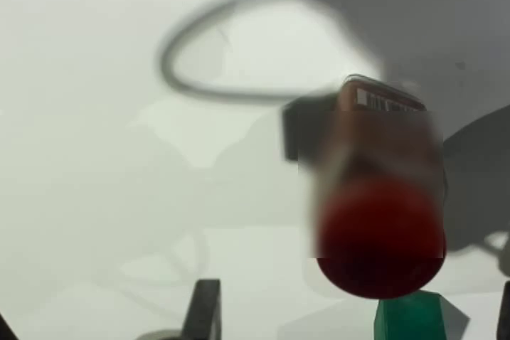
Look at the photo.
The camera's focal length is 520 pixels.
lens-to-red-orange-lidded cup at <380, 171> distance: 18.2 cm.
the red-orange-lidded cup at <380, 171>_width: 4.7 cm.
